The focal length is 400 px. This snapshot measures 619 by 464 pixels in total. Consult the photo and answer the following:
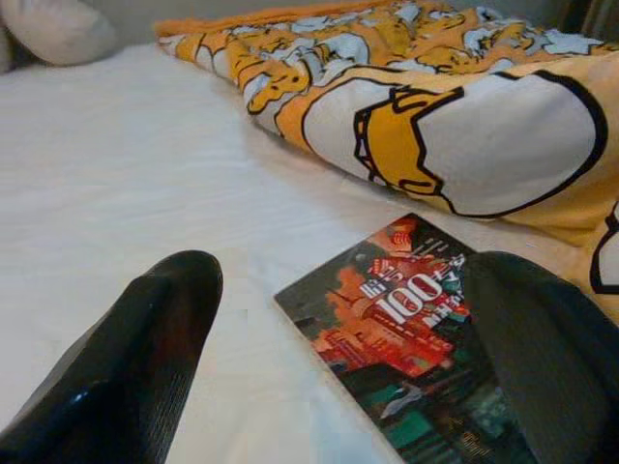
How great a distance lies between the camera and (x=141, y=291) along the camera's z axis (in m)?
0.07

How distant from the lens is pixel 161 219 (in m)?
0.39

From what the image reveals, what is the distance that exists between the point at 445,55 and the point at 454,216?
0.46 meters

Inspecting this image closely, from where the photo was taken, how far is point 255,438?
0.706 ft

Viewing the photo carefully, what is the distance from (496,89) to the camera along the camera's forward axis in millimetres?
276

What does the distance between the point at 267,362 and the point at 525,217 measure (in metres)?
0.23

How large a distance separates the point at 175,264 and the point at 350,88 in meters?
0.33

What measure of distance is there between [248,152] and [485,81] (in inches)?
11.48

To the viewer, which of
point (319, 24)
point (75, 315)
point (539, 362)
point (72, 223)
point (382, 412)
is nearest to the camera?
point (539, 362)

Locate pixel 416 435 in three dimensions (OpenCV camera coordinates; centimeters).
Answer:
(5.4, 10.5, 20.4)

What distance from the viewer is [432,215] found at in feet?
1.16

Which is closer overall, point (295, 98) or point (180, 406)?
point (180, 406)

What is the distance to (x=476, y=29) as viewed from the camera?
2.581ft

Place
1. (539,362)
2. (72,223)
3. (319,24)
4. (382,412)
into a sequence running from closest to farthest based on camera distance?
(539,362), (382,412), (72,223), (319,24)

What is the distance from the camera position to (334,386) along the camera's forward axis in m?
0.23

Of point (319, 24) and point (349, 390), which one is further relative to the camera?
point (319, 24)

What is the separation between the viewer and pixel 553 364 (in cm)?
6.8

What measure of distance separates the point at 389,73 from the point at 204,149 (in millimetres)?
253

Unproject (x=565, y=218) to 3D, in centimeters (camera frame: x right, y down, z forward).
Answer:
(18.9, -1.0, 29.5)

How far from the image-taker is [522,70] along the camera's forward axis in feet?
0.91

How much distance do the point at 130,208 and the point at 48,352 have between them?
0.18 m

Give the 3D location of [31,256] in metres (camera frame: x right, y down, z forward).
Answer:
(-0.256, 0.022, 0.358)

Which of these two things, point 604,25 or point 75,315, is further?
point 604,25
